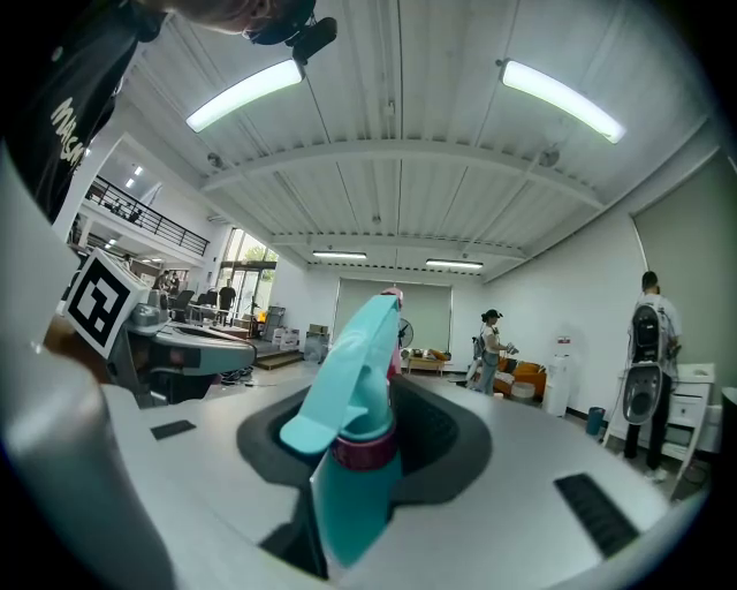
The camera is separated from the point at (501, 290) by 363.8 centimeters.
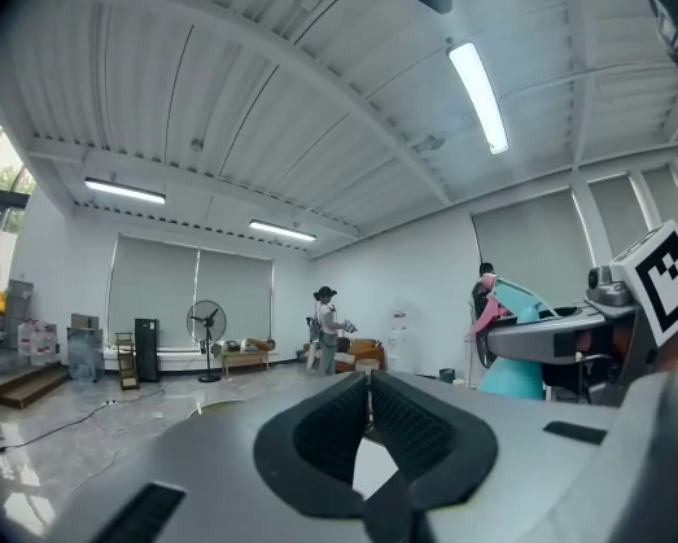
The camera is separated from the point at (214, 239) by 377.8 centimeters.
